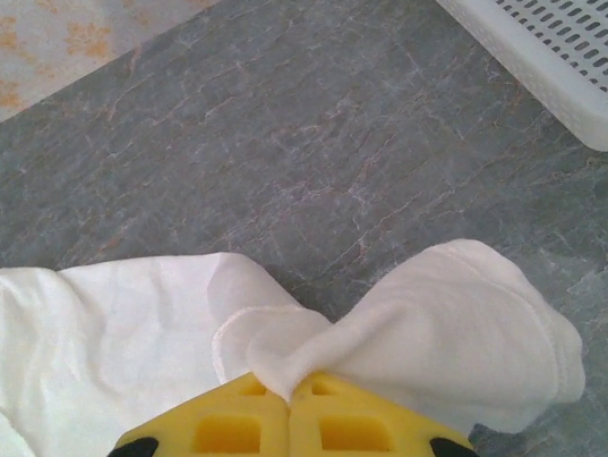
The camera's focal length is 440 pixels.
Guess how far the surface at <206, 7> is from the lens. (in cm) 50
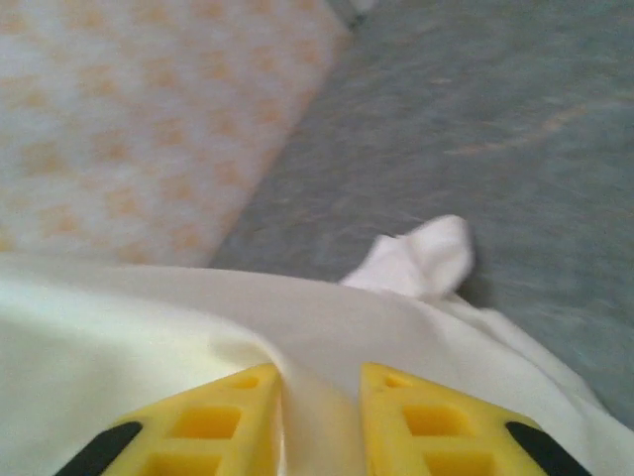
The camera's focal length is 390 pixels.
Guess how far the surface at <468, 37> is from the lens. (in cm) 47
